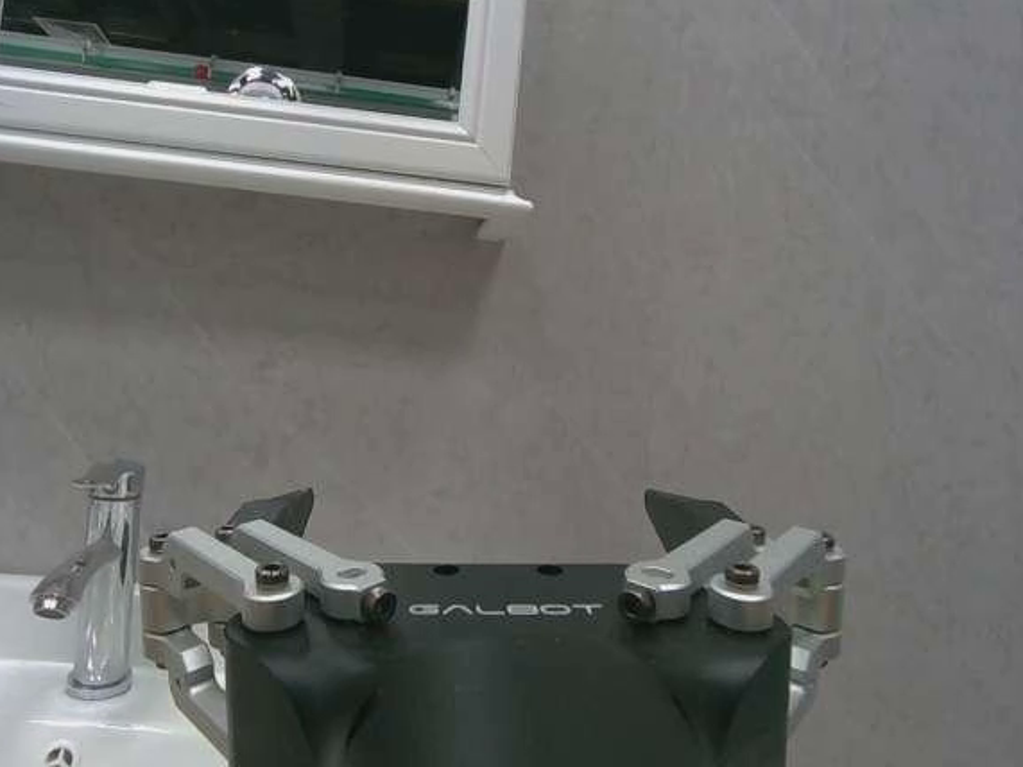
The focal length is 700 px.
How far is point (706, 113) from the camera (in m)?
0.699
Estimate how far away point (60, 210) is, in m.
0.649
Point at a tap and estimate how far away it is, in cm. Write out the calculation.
Location: (99, 669)
Edge pixels: (76, 695), (92, 468)
Span in the image = sqrt((92 - 76)^2 + (695 - 468)^2) = 228 px
Real span: about 18.5 cm
Depth = focal length * real span / span in the image = 700 * 18.5 / 228 = 56.8 cm
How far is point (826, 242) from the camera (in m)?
0.704
